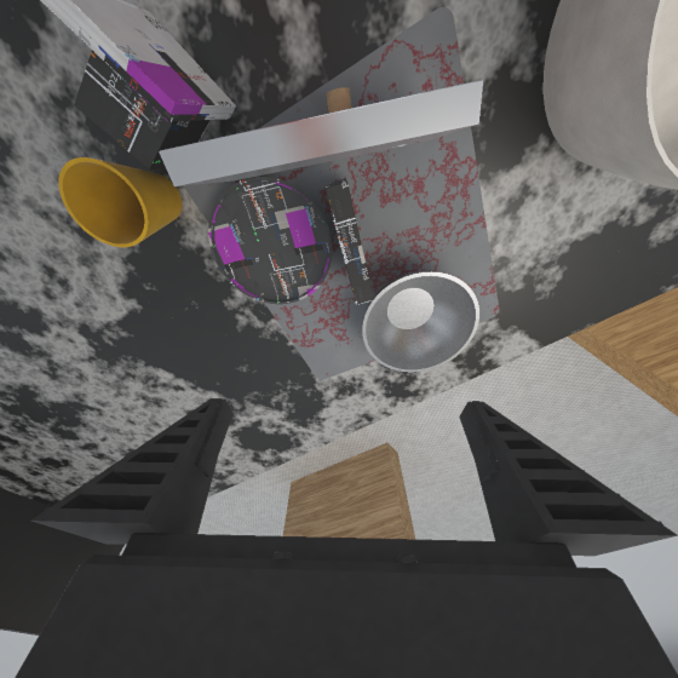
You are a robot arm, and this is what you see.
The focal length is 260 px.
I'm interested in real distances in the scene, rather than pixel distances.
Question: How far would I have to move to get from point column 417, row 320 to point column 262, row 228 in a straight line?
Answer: 0.242 m.

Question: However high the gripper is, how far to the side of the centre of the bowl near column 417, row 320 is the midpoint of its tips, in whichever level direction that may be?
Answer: 0.126 m.

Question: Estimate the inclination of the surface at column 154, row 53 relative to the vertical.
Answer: 12°.

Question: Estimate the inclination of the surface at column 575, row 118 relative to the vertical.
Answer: 10°.

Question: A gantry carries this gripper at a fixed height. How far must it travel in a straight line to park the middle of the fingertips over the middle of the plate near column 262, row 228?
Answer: 0.085 m.

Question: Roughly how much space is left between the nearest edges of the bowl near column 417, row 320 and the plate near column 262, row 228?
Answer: 0.066 m.

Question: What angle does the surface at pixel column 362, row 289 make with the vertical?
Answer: 90°.

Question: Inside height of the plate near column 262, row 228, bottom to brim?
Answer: 0.011 m.

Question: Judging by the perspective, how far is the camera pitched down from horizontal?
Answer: 57°.

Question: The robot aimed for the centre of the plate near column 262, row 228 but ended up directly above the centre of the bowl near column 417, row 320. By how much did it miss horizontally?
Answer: 0.203 m.

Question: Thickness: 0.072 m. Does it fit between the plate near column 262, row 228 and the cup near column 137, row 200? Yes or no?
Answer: No.

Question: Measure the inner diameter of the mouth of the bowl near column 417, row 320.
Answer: 0.136 m.

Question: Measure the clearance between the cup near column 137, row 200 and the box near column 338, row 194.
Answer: 0.159 m.

